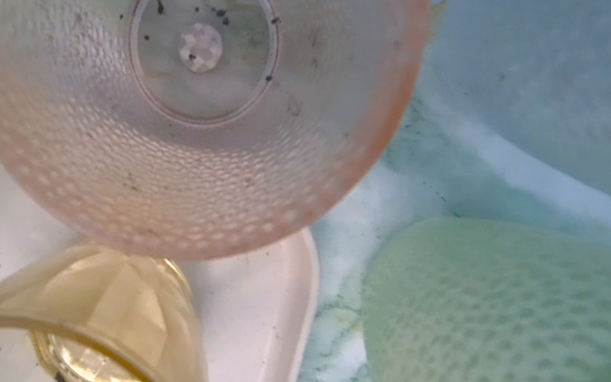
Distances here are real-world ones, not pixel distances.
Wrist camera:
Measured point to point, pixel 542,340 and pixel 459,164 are 9.0 cm apart.
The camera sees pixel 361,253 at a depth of 17.0 cm.
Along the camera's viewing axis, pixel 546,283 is 9.8 cm out.
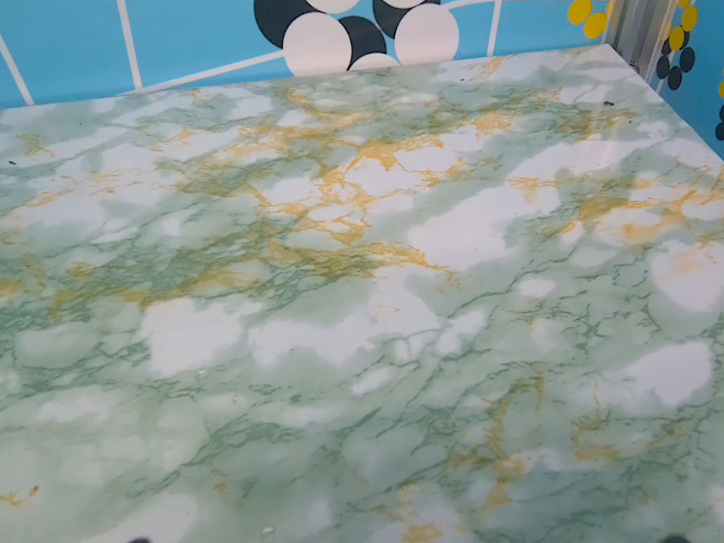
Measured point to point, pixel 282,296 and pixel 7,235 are 16.2 cm apart.
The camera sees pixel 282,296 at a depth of 24.7 cm.
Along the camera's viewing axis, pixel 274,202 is 29.4 cm out.
